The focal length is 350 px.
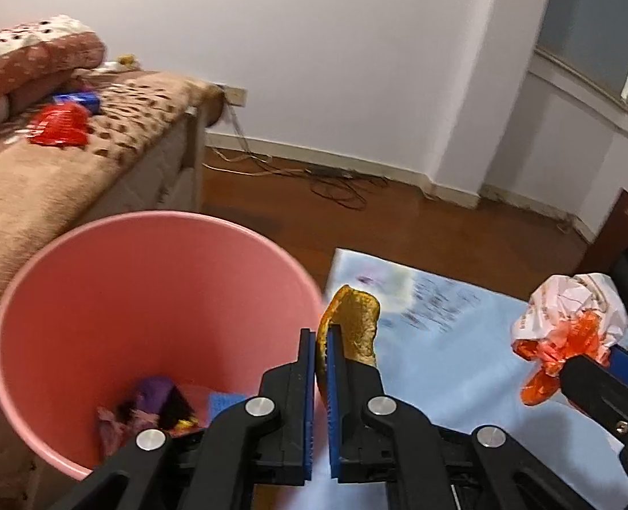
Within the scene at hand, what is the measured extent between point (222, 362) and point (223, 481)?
30.9cm

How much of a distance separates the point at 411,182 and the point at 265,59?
96.2cm

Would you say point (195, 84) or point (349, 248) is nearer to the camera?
point (195, 84)

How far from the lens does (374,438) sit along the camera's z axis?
0.236 feet

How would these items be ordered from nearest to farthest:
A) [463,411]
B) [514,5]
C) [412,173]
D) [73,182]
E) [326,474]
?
1. [326,474]
2. [463,411]
3. [73,182]
4. [514,5]
5. [412,173]

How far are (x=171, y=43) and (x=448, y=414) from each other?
68.69 inches

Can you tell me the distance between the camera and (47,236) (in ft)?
0.914

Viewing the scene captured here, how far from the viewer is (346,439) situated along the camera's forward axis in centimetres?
7.2

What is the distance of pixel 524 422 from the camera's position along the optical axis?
221 millimetres

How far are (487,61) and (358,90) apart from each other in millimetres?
629

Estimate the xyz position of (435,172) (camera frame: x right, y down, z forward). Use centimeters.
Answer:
(60.5, -40.7, 164.8)

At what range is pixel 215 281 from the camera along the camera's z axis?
294mm

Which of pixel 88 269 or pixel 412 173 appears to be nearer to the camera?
pixel 88 269

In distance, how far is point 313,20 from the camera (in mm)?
1306

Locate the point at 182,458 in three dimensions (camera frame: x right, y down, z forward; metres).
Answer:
(-0.030, 0.047, 0.067)

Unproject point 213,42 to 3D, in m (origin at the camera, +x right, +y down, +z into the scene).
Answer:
(-0.466, -0.971, 1.349)

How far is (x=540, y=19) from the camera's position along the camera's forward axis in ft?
3.610

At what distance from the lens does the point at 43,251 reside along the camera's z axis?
0.675 ft

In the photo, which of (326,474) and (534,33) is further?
(534,33)

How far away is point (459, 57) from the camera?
54.12 inches

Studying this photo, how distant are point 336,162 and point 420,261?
27.97 inches

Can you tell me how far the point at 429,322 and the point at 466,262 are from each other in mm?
1175

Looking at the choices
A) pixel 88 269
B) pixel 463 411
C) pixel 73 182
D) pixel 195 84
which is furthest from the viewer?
pixel 195 84
